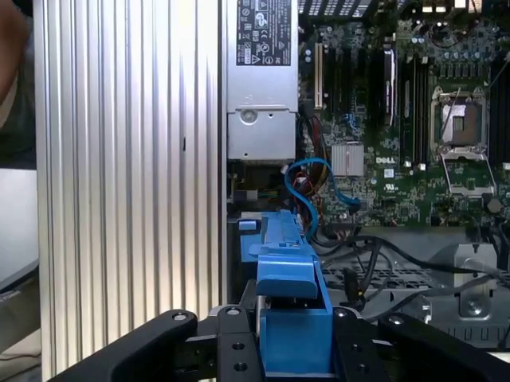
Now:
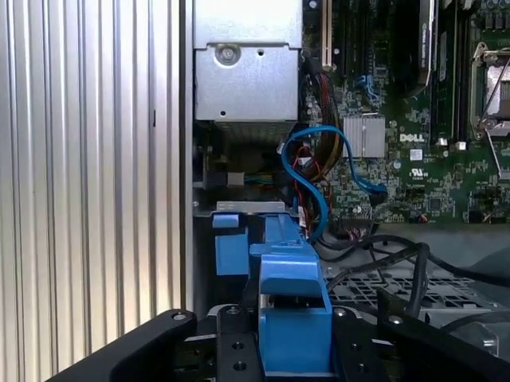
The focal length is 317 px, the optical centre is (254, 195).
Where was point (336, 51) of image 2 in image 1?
[326, 95]
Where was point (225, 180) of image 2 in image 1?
[244, 196]
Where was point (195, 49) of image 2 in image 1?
[228, 113]
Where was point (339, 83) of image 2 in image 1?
[328, 118]
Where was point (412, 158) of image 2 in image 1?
[385, 176]
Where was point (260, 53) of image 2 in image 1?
[270, 115]
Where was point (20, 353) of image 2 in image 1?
[79, 329]
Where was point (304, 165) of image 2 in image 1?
[301, 183]
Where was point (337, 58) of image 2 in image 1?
[326, 100]
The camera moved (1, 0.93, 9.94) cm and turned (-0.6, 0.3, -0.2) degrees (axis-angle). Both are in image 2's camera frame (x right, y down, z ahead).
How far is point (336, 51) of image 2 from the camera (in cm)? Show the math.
Same point in image 1: (326, 95)
Lens distortion: small
Corrected for the turn = (326, 95) rotated by (0.6, -0.3, 0.2) degrees = (325, 92)
Shift in y = 92 − 51 = 41 px
Pixels from centre = 92 − 195 = -103 px
Depth = (focal length × move down − pixels from centre × move ahead) / shift = (317 × 0.93 − (-103) × 9.94) / 41 = (294.81 − (-1023.82)) / 41 = 1318.63 / 41 = 32.2 cm
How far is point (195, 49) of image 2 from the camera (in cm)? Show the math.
Same point in image 1: (228, 113)
Lens distortion: small
Corrected for the turn = (228, 113) rotated by (0.6, -0.3, 0.2) degrees = (227, 109)
Shift in y = 109 − 49 = 60 px
Pixels from centre = 109 − 195 = -86 px
Depth = (focal length × move down − pixels from centre × move ahead) / shift = (317 × 0.93 − (-86) × 9.94) / 60 = (294.81 − (-854.84)) / 60 = 1149.65 / 60 = 19.2 cm
